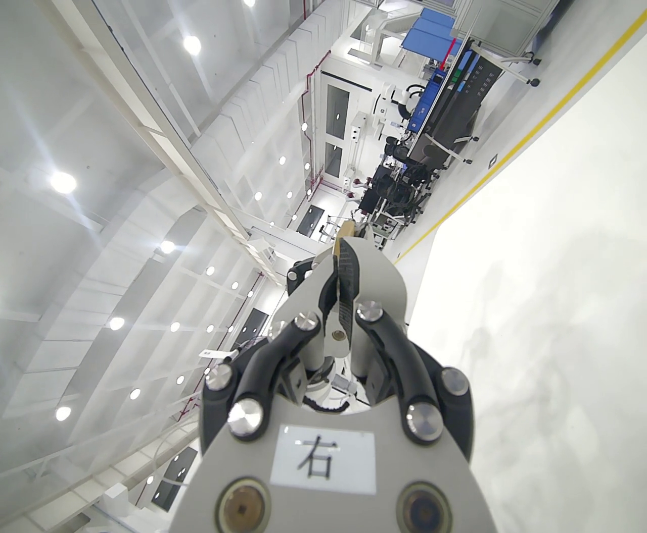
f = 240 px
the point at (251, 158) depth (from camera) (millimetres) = 4885
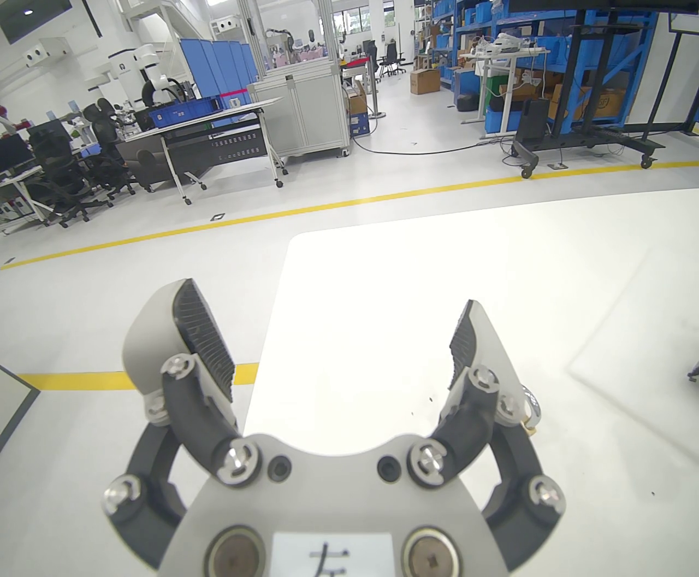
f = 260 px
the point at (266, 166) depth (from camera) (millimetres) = 3072
